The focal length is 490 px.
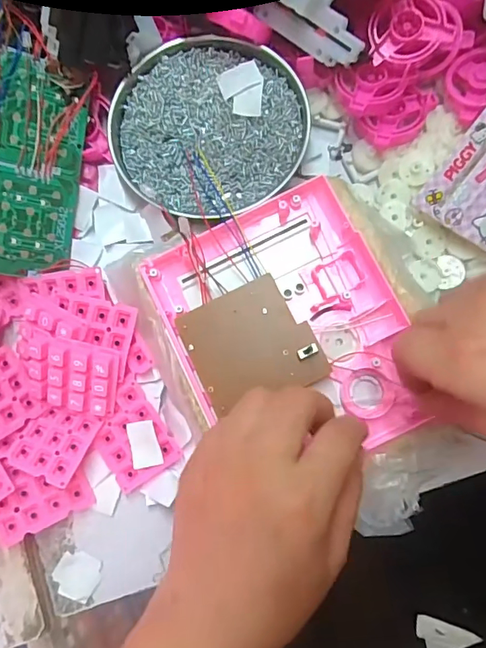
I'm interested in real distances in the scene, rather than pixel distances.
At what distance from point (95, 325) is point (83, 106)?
154 mm

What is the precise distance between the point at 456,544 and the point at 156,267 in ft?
0.997

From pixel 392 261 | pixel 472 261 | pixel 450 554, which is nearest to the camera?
pixel 392 261

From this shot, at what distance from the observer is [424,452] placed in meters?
0.298

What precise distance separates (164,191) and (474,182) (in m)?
0.208

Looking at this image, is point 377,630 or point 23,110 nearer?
point 23,110

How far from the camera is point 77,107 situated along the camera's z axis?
1.095 ft

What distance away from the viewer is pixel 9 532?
0.305 m

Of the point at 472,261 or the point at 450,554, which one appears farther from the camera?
the point at 450,554

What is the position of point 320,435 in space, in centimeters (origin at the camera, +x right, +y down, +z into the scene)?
(3.6, 5.2, 22.8)

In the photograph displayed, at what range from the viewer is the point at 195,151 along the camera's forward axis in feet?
1.159

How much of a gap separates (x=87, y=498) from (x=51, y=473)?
0.036 metres

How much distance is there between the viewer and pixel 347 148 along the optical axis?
354 mm

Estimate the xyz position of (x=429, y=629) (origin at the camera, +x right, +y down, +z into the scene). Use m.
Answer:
(0.128, 0.210, 0.335)

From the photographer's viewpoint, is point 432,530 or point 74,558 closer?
point 74,558

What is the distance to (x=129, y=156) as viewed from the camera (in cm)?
35.0

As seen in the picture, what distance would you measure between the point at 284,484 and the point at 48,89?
294 millimetres

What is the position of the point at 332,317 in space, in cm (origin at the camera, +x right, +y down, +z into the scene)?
(5.7, -0.4, 30.6)

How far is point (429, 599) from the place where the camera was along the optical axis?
0.350 metres

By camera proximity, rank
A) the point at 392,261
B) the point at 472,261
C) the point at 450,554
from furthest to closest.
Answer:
the point at 450,554
the point at 472,261
the point at 392,261

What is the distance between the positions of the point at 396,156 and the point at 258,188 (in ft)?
0.324

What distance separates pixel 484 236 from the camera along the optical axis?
31.8 cm

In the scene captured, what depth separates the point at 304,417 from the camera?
0.230 m
